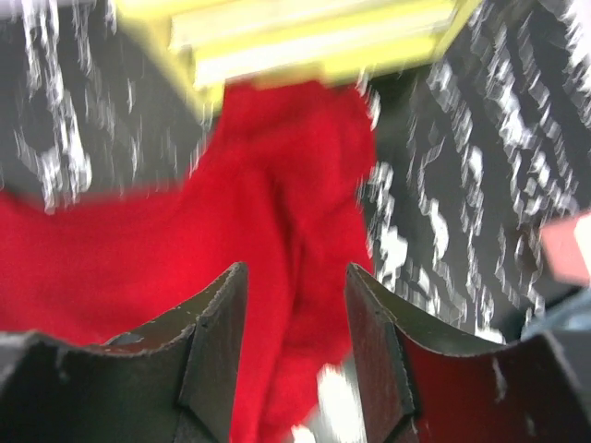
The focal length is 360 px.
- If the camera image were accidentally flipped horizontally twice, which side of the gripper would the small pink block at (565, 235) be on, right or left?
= right
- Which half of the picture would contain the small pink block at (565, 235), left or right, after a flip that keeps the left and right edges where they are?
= right
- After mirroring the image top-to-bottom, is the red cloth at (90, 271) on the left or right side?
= left
